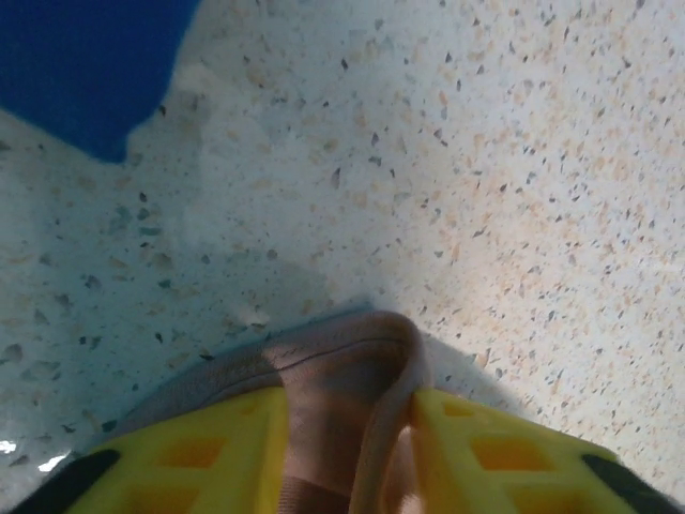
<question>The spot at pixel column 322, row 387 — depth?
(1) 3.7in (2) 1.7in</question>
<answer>1</answer>
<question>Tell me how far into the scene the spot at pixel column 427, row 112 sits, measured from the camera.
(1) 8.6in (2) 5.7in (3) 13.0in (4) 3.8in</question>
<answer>4</answer>
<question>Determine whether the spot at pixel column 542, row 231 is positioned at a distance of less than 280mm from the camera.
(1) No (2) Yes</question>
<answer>2</answer>
